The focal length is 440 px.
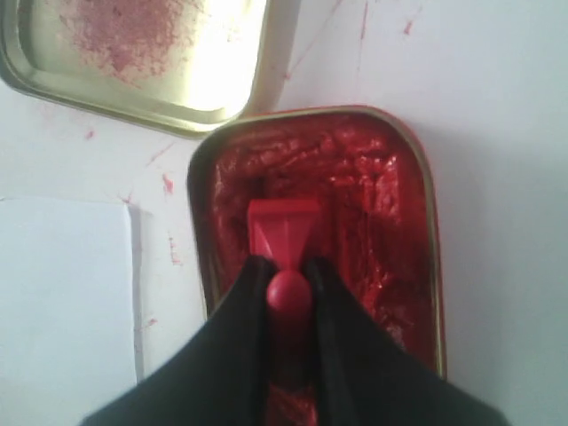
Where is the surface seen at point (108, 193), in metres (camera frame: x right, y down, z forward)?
(-0.077, 0.000, 0.195)

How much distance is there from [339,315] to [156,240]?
0.402 ft

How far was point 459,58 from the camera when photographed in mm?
138

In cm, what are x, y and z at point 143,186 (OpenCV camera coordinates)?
(-6.0, -0.3, 18.8)

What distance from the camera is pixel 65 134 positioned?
0.20 metres

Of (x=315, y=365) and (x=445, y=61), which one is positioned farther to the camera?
(x=445, y=61)

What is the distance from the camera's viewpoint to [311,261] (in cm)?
11.4

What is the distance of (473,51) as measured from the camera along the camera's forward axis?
0.448ft

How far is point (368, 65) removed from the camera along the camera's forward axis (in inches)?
5.83

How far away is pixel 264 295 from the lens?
10.4 centimetres

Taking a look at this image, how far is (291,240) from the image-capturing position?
11.2cm

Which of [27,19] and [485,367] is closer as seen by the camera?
[485,367]

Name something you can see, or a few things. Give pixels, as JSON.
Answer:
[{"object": "ink tin", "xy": [396, 151]}]

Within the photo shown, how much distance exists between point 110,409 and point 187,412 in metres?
0.01

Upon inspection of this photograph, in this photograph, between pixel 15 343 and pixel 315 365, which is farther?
pixel 15 343

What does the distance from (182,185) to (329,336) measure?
11.8cm

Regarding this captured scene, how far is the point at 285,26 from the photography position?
15.6 centimetres

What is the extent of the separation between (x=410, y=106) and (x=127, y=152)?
117 mm
